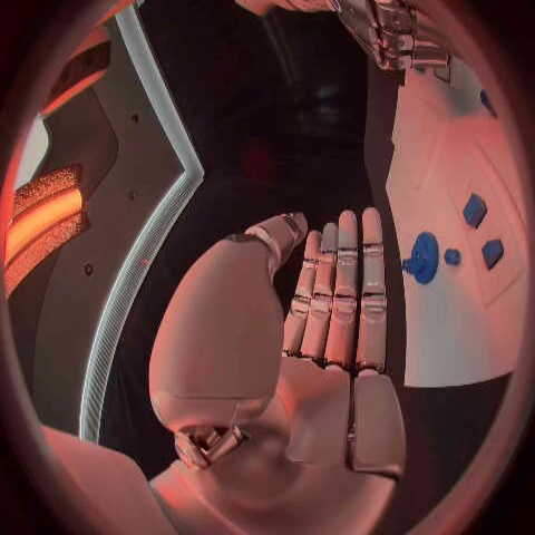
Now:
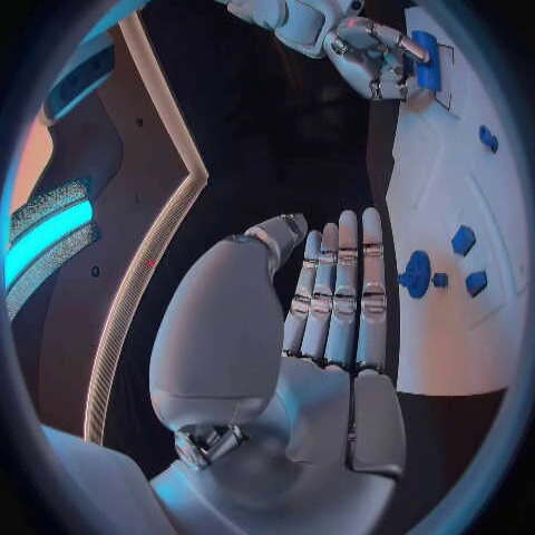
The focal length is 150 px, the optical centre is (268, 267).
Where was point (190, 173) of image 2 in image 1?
[185, 170]
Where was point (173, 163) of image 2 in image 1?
[168, 160]
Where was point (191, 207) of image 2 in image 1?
[186, 205]
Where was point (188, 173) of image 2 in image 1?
[184, 170]
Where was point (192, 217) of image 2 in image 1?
[187, 215]
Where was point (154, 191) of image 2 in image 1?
[149, 188]
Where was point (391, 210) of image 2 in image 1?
[392, 197]
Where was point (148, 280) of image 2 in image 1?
[143, 279]
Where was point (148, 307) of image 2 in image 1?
[143, 306]
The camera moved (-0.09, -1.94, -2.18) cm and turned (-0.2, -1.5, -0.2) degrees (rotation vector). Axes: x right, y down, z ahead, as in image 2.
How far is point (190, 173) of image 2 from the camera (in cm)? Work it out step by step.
In image 1: (185, 170)
Lens distortion: too large to triangulate
Depth: about 143.9 cm
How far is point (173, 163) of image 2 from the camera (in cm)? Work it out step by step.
In image 1: (168, 160)
Lens distortion: too large to triangulate
Depth: about 126.1 cm
